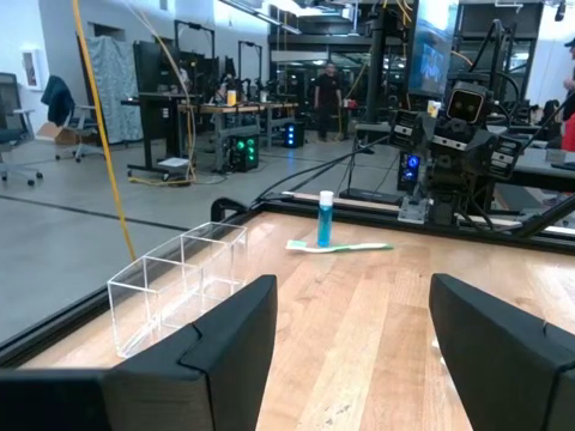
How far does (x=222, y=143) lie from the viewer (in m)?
4.76

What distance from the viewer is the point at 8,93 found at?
426.6cm

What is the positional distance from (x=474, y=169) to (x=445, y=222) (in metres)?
0.20

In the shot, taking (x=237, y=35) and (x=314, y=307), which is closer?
(x=314, y=307)

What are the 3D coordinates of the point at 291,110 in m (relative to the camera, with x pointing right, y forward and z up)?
(0.070, 5.559, 1.494)

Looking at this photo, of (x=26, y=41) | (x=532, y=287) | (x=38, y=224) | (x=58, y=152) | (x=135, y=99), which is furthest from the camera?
(x=58, y=152)

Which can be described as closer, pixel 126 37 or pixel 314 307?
pixel 314 307

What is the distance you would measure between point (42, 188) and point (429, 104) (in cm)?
392.1

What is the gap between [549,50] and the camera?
431.0 cm

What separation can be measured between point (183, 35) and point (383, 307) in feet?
17.37

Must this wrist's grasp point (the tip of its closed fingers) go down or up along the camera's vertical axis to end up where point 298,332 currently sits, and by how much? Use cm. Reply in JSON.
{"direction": "down", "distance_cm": 10.4}

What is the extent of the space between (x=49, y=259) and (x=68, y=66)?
349.6cm

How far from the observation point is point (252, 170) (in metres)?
4.94

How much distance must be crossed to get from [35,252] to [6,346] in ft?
8.65

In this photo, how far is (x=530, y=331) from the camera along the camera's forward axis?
6.7 cm

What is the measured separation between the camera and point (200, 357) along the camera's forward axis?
6.2cm

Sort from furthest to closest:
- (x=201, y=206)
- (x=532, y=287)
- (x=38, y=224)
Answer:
(x=201, y=206) > (x=38, y=224) > (x=532, y=287)

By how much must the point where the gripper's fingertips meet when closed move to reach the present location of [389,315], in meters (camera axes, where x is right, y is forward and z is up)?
(0.102, 0.336, -0.097)

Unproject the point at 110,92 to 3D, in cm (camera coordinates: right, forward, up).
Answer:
(-204.3, 465.7, 142.7)

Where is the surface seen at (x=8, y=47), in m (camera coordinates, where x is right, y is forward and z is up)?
(-3.191, 4.685, 1.935)

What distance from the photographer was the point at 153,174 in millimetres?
4477

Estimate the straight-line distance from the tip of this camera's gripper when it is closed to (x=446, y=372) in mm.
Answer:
304

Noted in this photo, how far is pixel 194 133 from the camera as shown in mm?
4526

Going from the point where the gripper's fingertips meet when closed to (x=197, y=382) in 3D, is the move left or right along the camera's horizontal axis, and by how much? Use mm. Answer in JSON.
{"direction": "left", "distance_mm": 31}

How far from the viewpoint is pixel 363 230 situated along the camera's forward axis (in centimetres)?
72.4

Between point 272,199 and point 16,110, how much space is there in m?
4.51

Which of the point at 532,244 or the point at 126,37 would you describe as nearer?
the point at 532,244
